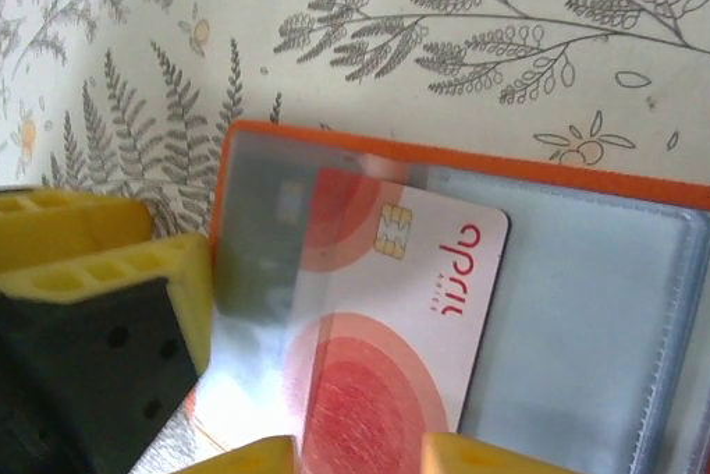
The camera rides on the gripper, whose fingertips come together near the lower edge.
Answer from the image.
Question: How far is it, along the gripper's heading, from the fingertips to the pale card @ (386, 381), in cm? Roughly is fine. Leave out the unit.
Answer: 4

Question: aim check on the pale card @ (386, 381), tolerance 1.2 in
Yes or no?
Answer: yes

